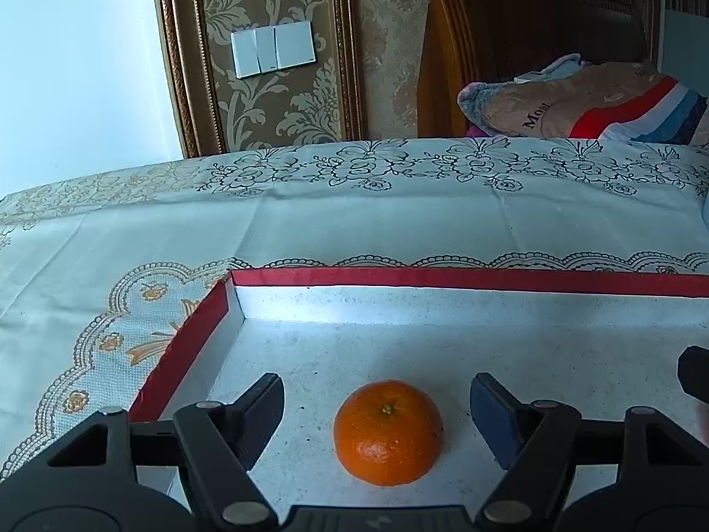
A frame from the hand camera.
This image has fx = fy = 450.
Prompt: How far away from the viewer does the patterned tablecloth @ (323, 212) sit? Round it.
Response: In camera coordinates, the patterned tablecloth has a depth of 36 centimetres.

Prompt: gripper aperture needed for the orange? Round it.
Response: For the orange, the width is 4 centimetres.

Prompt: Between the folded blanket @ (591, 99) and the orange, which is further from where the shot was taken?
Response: In this photo, of the orange and the folded blanket, the more distant one is the folded blanket.

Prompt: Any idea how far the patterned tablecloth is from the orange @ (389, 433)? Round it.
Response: A string stretched from the patterned tablecloth to the orange would measure 24 centimetres.

